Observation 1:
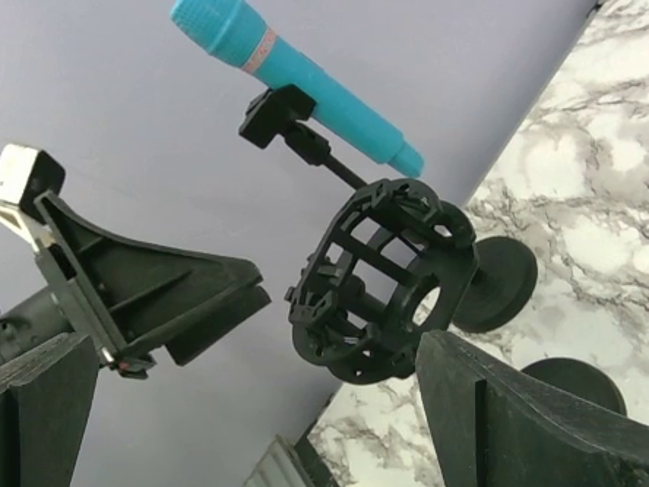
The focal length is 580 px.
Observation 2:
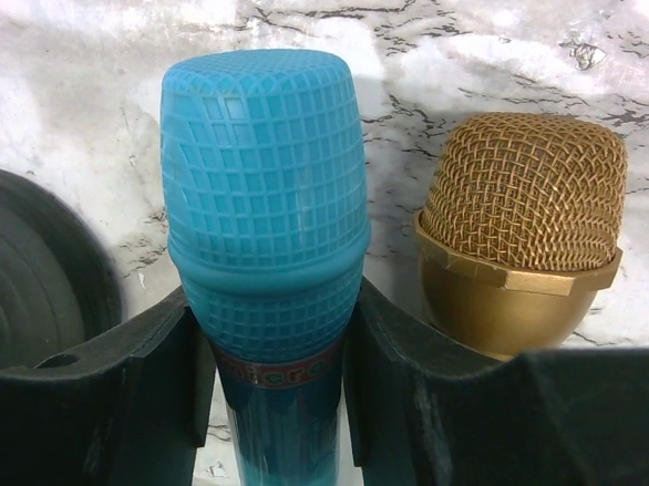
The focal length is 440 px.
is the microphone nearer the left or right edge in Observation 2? right
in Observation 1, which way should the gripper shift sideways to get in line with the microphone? left
